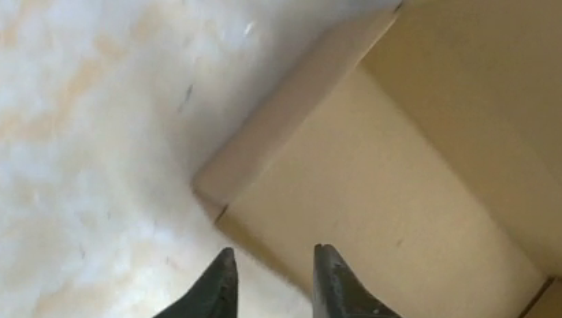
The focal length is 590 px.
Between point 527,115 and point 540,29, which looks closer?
point 540,29

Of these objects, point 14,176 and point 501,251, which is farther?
point 501,251

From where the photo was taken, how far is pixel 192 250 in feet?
0.805

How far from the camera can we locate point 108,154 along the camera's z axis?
230 millimetres

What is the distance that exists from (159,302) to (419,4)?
0.154 metres

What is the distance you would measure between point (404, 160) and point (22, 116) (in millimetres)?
163

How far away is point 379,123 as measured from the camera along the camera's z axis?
26.7cm

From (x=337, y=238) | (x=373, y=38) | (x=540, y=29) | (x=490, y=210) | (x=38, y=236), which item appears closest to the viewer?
(x=540, y=29)

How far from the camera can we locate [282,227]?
0.257 metres

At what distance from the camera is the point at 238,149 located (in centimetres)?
23.0

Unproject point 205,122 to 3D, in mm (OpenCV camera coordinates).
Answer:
(-31, -15, 242)

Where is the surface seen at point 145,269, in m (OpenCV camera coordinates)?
(-0.055, 0.045, 0.240)

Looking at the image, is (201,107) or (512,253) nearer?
(201,107)

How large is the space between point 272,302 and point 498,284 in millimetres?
121

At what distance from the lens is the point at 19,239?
22.3 cm

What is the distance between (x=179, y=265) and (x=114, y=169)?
4.8cm

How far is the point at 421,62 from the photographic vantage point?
0.229m

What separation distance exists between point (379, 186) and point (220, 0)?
0.352ft

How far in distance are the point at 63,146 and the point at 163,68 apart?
49mm

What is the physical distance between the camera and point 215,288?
0.370 ft

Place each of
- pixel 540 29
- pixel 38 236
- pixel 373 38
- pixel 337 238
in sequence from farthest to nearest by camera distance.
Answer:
pixel 337 238, pixel 38 236, pixel 373 38, pixel 540 29

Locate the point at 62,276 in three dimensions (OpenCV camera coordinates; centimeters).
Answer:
(-8.6, 4.6, 23.0)

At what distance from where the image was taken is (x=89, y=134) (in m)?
0.227
